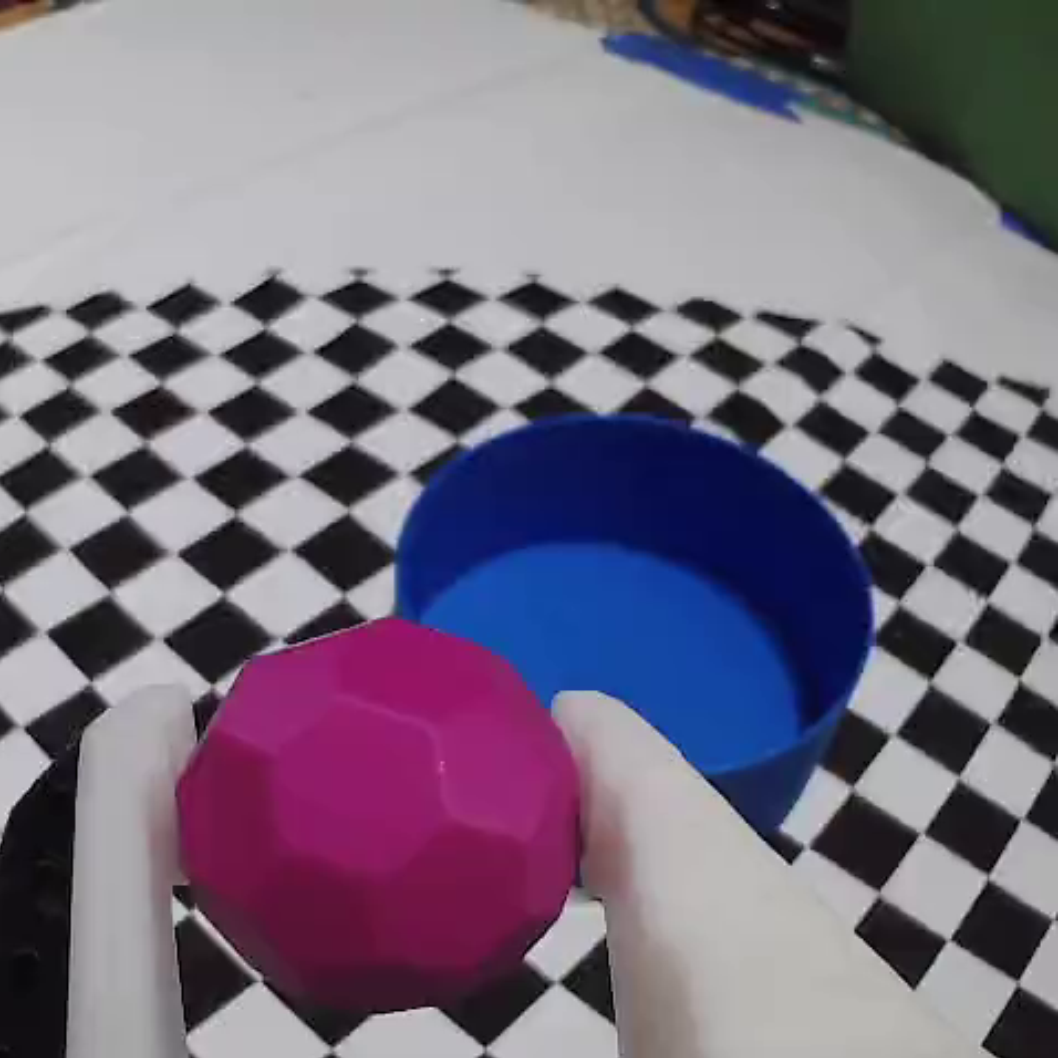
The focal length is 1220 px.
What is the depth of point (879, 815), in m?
0.246
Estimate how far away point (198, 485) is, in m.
0.315
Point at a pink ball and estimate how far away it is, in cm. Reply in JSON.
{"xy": [377, 791], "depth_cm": 9.8}
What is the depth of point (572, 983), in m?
0.216
